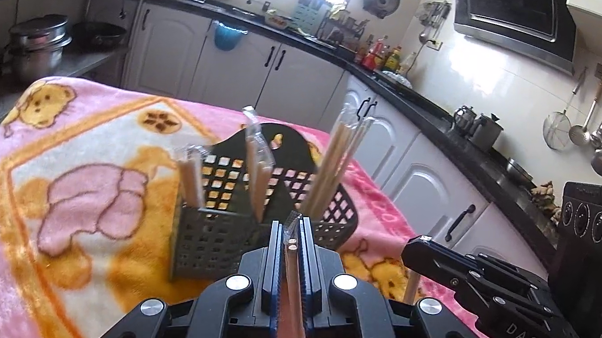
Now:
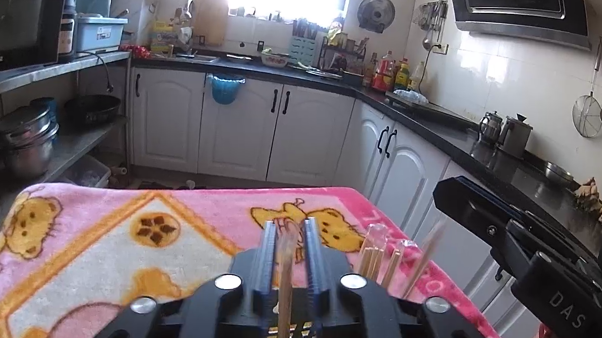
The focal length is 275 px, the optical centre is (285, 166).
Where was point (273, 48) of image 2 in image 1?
[277, 10]
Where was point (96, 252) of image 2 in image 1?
[106, 129]
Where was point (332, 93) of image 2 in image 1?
[325, 60]
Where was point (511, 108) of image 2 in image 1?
[487, 107]
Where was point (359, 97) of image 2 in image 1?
[348, 68]
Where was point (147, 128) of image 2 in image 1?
[145, 61]
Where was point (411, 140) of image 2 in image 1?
[388, 112]
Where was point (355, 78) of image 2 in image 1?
[348, 53]
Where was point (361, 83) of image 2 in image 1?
[352, 59]
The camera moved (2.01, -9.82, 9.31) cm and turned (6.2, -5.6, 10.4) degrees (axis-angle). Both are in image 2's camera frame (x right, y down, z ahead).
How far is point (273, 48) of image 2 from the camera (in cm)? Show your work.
In image 1: (277, 10)
Lens distortion: too large to triangulate
Depth by eye ≈ 180.5 cm
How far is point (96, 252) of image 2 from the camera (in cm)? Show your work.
In image 1: (106, 129)
Lens distortion: too large to triangulate
Depth by eye ≈ 33.2 cm
